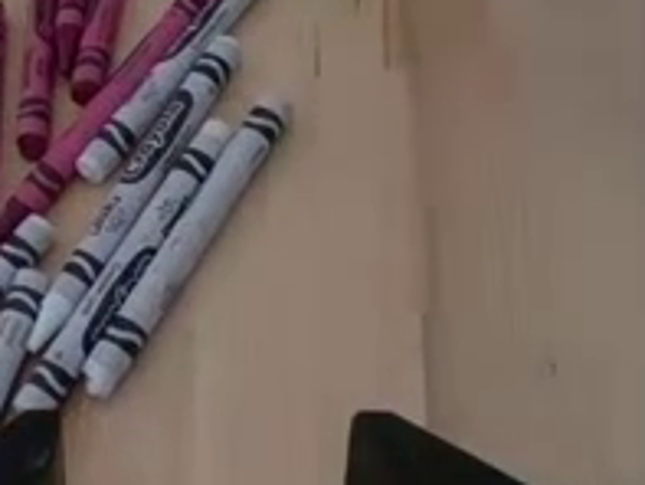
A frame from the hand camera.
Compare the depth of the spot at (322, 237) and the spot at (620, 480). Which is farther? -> The spot at (322, 237)
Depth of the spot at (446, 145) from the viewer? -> Approx. 24.6 cm
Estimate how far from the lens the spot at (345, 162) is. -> Approx. 24.7 cm
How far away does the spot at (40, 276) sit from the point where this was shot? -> Approx. 23.6 cm
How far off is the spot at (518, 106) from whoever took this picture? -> Approx. 24.8 cm
